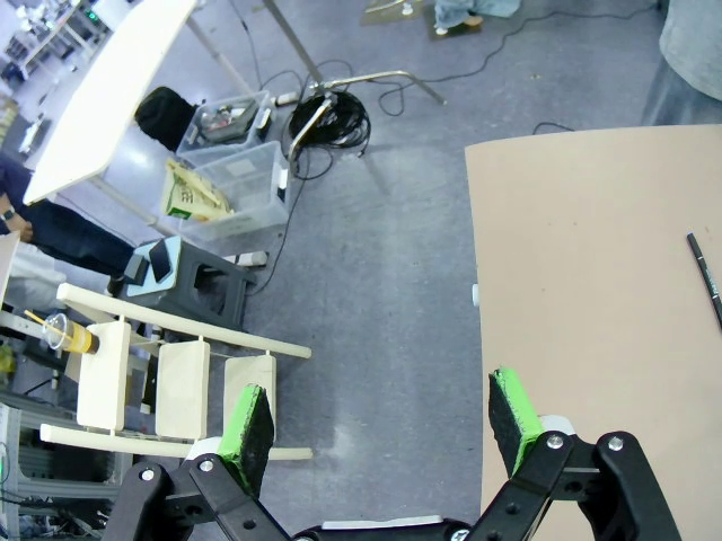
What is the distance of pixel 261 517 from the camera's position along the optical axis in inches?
3.14

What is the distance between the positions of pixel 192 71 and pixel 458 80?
2.165 metres

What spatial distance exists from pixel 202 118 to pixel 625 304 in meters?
2.311

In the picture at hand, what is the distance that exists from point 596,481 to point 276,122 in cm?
226.3

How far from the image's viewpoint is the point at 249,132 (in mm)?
1915

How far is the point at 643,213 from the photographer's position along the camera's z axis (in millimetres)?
423

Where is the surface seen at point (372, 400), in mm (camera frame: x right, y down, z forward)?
(42, 427, 1359)

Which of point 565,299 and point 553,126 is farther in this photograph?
point 553,126

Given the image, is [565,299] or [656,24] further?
[656,24]

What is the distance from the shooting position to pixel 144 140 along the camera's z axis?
8.544ft

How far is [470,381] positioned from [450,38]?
1.716 metres

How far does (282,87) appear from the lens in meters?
2.239

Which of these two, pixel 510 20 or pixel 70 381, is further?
pixel 70 381

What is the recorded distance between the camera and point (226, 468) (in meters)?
0.095

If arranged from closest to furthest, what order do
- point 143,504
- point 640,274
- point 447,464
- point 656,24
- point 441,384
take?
point 143,504 < point 640,274 < point 447,464 < point 441,384 < point 656,24

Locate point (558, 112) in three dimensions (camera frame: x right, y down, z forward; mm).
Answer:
(843, -698, 1503)

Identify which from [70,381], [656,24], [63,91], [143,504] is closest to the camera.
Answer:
[143,504]

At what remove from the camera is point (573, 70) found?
60.83 inches

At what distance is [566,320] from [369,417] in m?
1.038

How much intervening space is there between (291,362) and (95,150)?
3.361 ft

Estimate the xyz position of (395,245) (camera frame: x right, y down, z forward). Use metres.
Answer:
(0.132, -0.118, 1.550)

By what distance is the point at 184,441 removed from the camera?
1.111m

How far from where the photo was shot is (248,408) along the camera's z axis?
12.2cm
